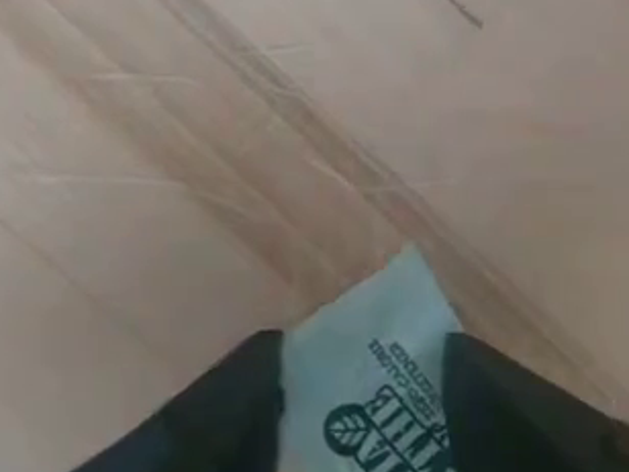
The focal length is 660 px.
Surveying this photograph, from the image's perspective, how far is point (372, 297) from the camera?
10.7cm

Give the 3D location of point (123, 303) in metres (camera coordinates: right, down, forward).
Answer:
(-0.031, 0.011, 0.106)

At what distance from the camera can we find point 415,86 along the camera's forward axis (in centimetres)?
10.4

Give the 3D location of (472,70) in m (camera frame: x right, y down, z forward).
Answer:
(0.025, -0.026, 0.104)

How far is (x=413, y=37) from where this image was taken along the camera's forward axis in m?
0.103

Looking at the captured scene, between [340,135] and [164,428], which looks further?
[340,135]

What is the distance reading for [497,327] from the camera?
0.108 metres

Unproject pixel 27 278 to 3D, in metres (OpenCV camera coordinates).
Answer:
(-0.046, 0.007, 0.105)

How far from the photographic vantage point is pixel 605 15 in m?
0.104

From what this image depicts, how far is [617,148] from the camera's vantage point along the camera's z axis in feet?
0.348

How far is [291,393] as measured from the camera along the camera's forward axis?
0.108 metres

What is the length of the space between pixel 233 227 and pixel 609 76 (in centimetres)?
6.4

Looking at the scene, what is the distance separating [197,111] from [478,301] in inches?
2.13

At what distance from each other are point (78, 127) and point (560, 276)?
0.080 metres

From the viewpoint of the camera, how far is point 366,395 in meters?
0.108

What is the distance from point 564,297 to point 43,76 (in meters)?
0.090

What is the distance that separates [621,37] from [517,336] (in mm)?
50

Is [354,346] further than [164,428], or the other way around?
[354,346]

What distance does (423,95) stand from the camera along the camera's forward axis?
10.4cm
